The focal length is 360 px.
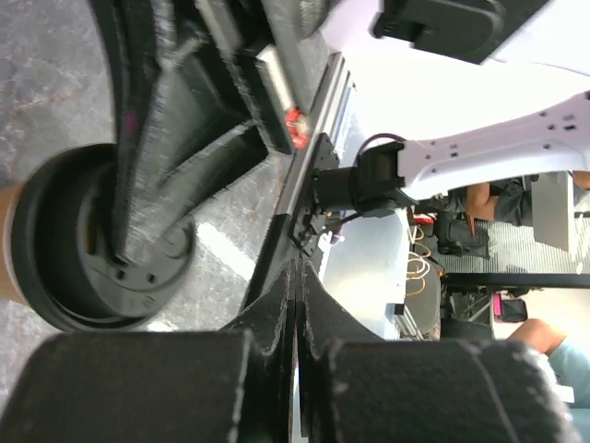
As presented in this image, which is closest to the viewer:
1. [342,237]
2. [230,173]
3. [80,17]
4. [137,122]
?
[137,122]

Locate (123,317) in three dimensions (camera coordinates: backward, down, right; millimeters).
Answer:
(-157, 42, -77)

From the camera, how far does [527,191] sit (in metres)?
1.316

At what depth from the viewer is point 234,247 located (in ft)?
1.256

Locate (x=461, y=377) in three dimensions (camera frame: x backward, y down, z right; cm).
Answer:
(-3.1, 1.4, 1.4)

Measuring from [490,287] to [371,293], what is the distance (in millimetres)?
3959

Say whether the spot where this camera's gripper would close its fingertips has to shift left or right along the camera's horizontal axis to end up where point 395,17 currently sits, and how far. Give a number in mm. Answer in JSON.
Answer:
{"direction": "right", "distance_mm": 51}

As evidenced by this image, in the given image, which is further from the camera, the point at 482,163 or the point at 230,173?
the point at 482,163

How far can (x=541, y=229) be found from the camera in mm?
1066

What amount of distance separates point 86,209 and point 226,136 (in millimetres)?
64

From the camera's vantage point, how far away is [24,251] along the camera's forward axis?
0.133m

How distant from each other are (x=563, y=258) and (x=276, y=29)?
4.642 meters

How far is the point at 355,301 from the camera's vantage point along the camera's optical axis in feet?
2.192

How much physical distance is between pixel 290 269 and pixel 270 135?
6.8 cm

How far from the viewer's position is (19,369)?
0.685ft

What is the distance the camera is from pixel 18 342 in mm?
209

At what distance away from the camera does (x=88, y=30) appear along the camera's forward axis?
0.842 feet

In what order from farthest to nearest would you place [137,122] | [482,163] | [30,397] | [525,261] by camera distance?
[525,261] > [482,163] > [137,122] > [30,397]

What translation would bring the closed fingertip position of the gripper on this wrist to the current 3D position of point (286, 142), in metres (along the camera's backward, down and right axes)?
(-0.016, -0.055, -0.005)

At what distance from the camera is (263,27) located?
0.460ft

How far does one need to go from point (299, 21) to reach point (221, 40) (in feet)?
0.132

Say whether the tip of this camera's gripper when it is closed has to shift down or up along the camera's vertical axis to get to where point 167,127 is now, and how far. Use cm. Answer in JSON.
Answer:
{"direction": "up", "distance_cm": 5.5}

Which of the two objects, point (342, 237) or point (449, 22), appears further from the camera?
point (342, 237)

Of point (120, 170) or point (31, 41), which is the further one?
point (31, 41)

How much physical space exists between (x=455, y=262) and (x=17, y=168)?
4.464 metres

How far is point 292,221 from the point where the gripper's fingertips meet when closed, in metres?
0.331

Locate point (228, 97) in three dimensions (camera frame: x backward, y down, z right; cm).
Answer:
(-15.2, -5.3, -3.0)
